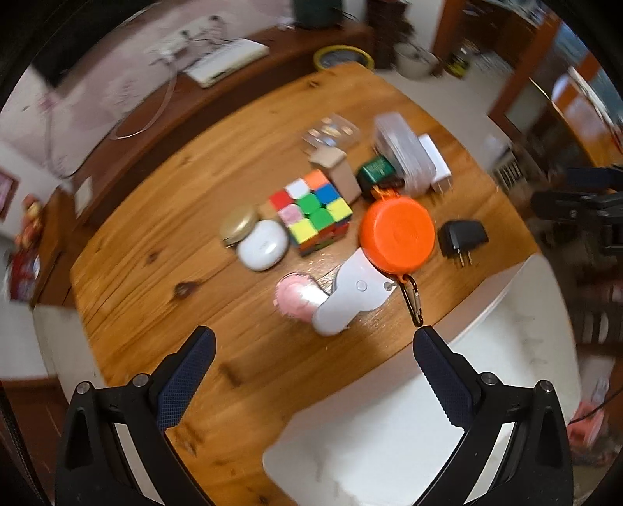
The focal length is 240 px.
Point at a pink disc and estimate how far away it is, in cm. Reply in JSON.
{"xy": [296, 298], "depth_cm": 22.2}
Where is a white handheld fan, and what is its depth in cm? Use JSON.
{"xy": [351, 296], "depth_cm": 20.6}
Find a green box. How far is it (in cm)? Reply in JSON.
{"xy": [376, 171], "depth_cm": 22.2}
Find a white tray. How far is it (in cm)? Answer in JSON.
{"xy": [409, 428], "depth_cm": 20.0}
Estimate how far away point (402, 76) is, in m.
1.09
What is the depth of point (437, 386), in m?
0.08
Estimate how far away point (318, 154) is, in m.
0.21
